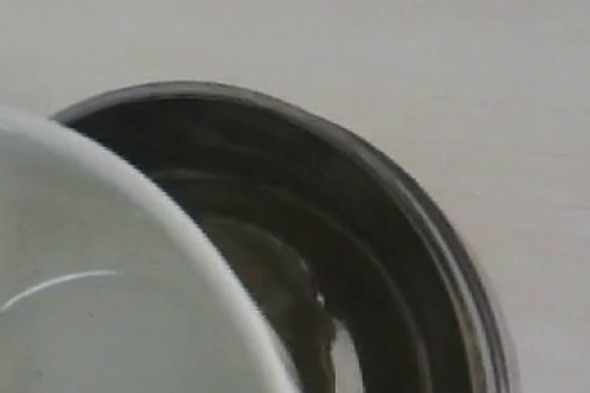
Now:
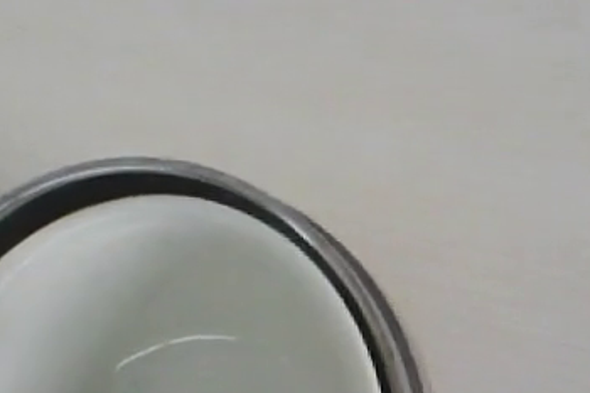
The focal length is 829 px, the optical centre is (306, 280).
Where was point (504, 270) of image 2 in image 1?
[573, 173]
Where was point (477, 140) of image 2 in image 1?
[532, 31]
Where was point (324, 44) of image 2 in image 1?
out of view
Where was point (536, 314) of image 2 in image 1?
out of view
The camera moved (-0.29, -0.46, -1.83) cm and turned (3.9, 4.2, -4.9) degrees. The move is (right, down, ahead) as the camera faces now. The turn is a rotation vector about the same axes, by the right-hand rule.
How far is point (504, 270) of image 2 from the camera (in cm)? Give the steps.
In image 1: (573, 173)
Lens distortion: small
Corrected for the turn = (573, 173) rotated by (-3.9, -4.2, 4.9) degrees = (512, 252)
Parallax in y = 252 − 270 = -18 px
Pixels from centre = 252 − 280 = -28 px
Depth = (focal length × move down − pixels from centre × move ahead) / parallax = (829 × (-0.46) − (-28) × (-1.83)) / (-18) = (-381.34 − 51.24) / (-18) = -432.58 / (-18) = 24.0 cm
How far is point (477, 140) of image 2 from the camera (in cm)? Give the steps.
In image 1: (532, 31)
Lens distortion: small
Corrected for the turn = (532, 31) rotated by (-3.9, -4.2, 4.9) degrees = (482, 112)
Parallax in y = 112 − 140 = -28 px
Pixels from centre = 112 − 280 = -168 px
Depth = (focal length × move down − pixels from centre × move ahead) / parallax = (829 × (-0.46) − (-168) × (-1.83)) / (-28) = (-381.34 − 307.44) / (-28) = -688.78 / (-28) = 24.6 cm
